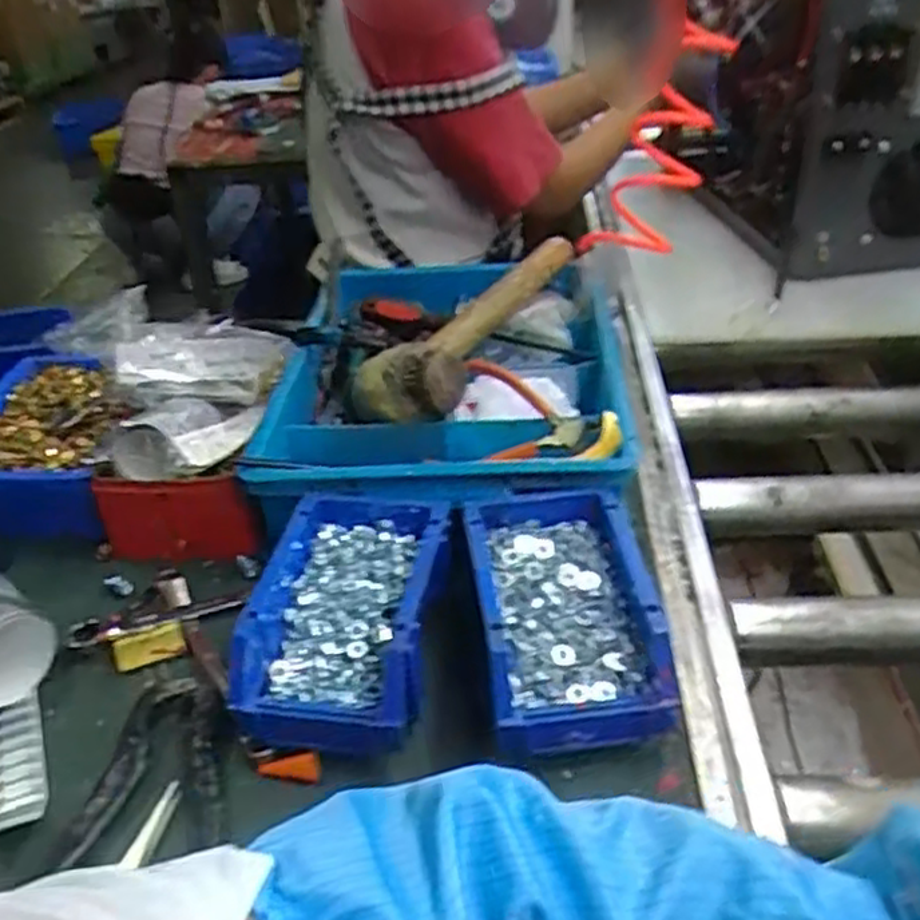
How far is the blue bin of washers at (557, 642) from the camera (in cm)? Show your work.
Edge pixels: (552, 492), (593, 750)
Real span ≈ 16.2 cm
Span in the image = √((593 − 552)² + (750 − 492)²) = 261 px
Focal length ≈ 870 px
Distance = focal length × real span ÷ span in the image = 870 × 16.2 ÷ 261 = 54.0 cm
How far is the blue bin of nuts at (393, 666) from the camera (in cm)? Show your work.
Edge pixels: (337, 497), (337, 754)
Real span ≈ 16.1 cm
Span in the image = 754 − 497 = 257 px
Distance = focal length × real span ÷ span in the image = 870 × 16.1 ÷ 257 = 54.5 cm
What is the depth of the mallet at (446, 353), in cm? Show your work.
Edge pixels: (352, 404), (574, 257)
Real span ≈ 24.0 cm
Span in the image = √((574 − 352)² + (404 − 257)²) = 266 px
Distance = focal length × real span ÷ span in the image = 870 × 24.0 ÷ 266 = 78.5 cm
